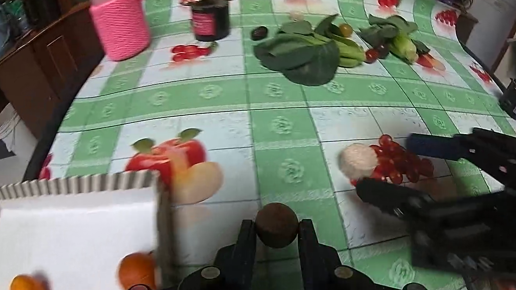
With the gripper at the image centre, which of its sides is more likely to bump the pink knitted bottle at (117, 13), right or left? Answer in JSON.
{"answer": "left"}

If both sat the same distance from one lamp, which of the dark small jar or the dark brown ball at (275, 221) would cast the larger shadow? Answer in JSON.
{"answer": "the dark small jar"}

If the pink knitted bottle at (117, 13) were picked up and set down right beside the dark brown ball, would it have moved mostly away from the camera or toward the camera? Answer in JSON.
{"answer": "toward the camera"}

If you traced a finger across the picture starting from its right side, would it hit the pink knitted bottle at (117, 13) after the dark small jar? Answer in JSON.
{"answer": "yes"}

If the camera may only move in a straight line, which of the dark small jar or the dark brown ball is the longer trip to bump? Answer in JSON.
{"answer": "the dark small jar"}

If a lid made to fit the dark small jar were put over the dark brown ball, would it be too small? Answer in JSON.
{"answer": "no"}

